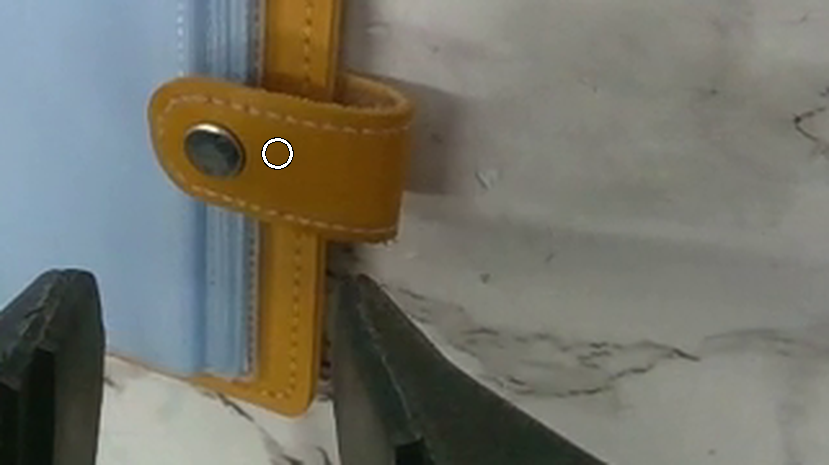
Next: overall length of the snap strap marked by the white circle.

~1.5 in

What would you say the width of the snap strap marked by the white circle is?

~0.8 in

